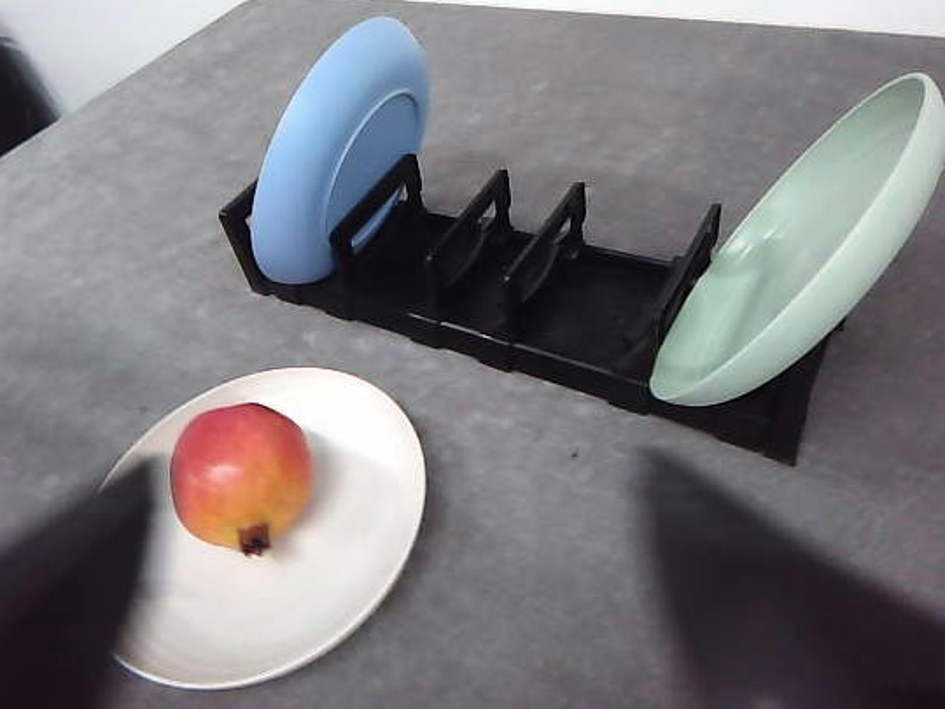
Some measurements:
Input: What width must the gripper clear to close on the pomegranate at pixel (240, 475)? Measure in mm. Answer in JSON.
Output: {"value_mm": 75}
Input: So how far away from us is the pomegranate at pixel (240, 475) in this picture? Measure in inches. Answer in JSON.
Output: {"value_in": 16.2}
